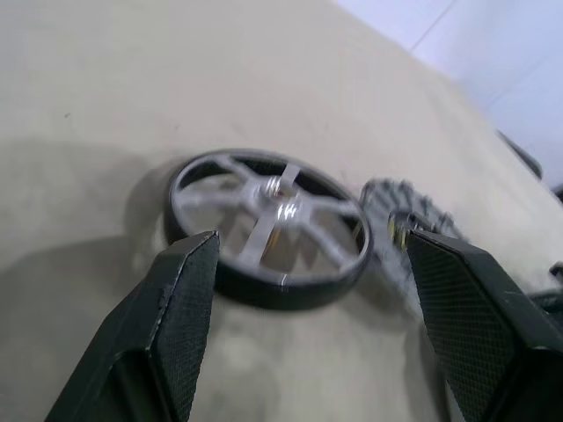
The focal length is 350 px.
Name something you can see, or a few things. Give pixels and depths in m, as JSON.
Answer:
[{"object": "wheel", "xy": [268, 230], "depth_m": 0.129}]

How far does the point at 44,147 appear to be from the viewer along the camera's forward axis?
124 mm

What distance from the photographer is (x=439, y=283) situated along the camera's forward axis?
0.084m

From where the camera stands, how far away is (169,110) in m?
0.172

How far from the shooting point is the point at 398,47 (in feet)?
2.293

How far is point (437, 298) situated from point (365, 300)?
86mm

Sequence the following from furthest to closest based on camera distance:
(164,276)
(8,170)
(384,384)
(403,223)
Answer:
(403,223), (384,384), (8,170), (164,276)

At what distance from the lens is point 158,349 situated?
0.060m

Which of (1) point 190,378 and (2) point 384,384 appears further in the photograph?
(2) point 384,384

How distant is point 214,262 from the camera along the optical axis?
10.3cm

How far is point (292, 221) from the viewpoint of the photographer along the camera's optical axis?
13.4cm

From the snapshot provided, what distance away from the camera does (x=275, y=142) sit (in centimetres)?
20.8

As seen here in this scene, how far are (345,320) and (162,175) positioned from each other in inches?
3.93

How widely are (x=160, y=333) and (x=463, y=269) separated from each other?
6.2 cm

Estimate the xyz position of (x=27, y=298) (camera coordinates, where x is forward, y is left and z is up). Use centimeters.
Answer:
(9.3, 6.9, -2.3)

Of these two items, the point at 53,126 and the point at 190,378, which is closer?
the point at 190,378

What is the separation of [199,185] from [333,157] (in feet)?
0.391

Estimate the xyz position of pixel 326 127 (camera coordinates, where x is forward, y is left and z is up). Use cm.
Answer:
(26.0, -3.3, 6.4)
